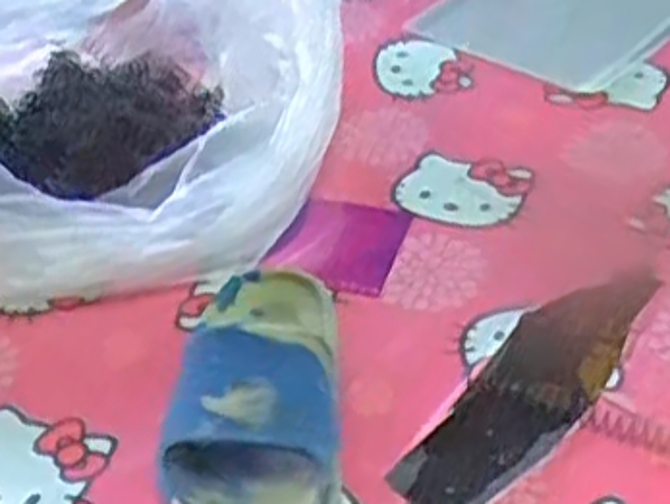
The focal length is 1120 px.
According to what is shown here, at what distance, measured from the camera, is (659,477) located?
1.726 feet

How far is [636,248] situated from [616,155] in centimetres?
10.0

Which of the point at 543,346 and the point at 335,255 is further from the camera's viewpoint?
the point at 335,255

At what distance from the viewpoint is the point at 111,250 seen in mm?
611

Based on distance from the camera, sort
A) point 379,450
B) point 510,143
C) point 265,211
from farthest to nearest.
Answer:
1. point 510,143
2. point 265,211
3. point 379,450

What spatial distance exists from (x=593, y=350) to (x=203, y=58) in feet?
1.201

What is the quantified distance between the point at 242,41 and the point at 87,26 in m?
0.129

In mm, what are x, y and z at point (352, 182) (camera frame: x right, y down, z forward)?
(12, -47, 749)

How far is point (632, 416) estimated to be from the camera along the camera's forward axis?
1.793 ft

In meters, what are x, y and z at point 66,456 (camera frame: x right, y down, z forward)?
(-0.133, 0.102, 0.553)

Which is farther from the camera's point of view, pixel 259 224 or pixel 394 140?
pixel 394 140

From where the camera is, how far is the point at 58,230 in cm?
61.1

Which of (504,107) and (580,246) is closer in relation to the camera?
(580,246)

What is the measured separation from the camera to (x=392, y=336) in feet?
1.990

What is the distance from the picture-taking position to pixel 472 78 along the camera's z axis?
81.1 cm

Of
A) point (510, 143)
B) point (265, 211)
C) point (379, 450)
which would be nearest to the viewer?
point (379, 450)

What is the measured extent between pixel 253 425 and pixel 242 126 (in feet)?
0.712

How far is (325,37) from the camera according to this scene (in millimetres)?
711

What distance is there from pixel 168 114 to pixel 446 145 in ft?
0.629

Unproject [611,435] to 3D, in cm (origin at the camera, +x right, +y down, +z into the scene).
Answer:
(13.2, 8.8, 53.9)

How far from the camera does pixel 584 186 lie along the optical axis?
2.299 ft

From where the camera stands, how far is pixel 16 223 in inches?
24.21

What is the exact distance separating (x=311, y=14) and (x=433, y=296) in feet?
0.704
